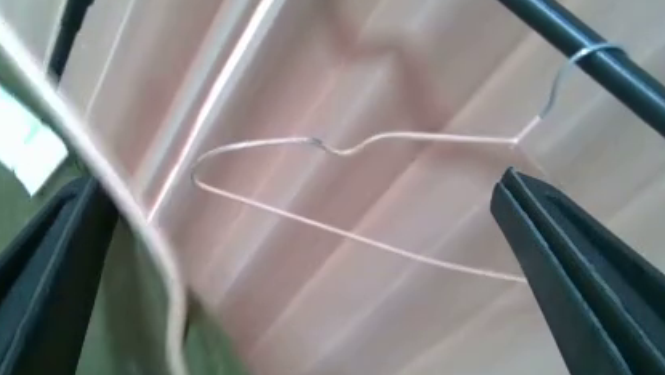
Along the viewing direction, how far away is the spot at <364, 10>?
0.601 m
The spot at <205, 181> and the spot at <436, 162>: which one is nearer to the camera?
the spot at <436, 162>
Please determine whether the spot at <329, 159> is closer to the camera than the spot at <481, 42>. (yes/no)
no
